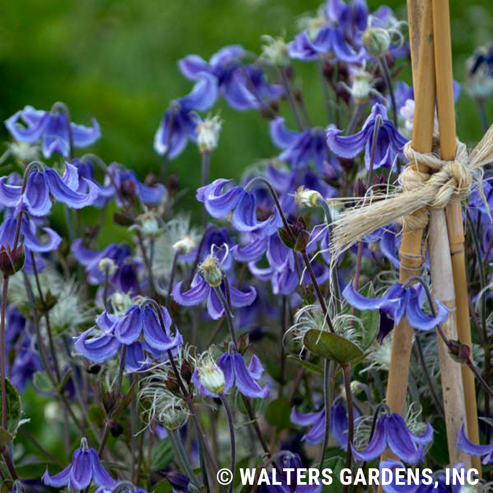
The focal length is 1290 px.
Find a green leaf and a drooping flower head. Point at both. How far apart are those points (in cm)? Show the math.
Green leaf: at (331, 346), depth ≈ 57.1 cm
Drooping flower head: at (50, 130), depth ≈ 75.4 cm
Offset in the image plane ≈ 18.8 cm
Depth offset = 75.4 - 57.1 = 18.3 cm
Distance = √(offset in the image plane² + depth offset²) = √(18.8² + 18.3²) = 26.2 cm
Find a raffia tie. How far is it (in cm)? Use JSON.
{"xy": [435, 177], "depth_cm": 57.0}
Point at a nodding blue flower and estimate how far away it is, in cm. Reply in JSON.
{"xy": [400, 304], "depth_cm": 56.6}
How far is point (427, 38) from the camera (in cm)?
56.5
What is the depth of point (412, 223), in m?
0.576
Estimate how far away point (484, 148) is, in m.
0.582
